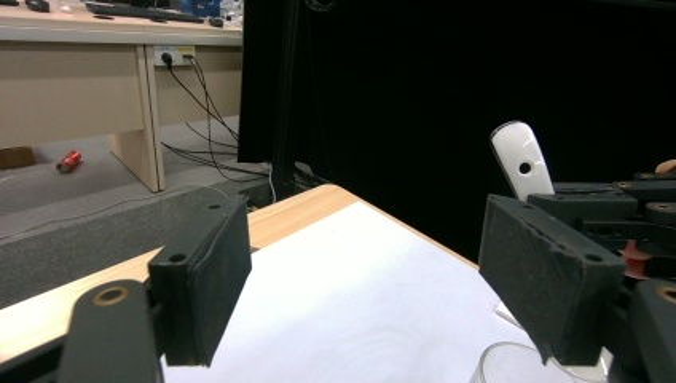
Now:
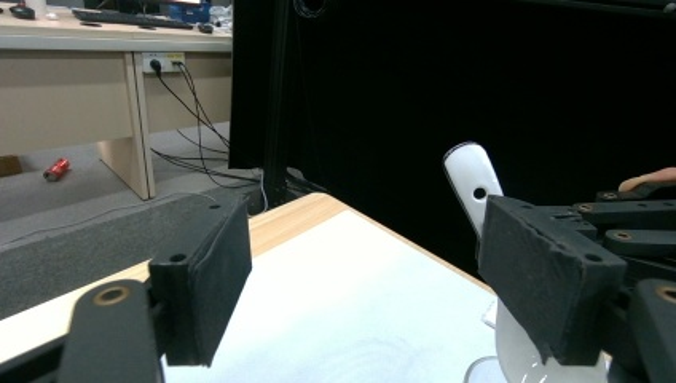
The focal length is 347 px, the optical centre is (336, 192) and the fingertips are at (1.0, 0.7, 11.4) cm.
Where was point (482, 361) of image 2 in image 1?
[496, 346]
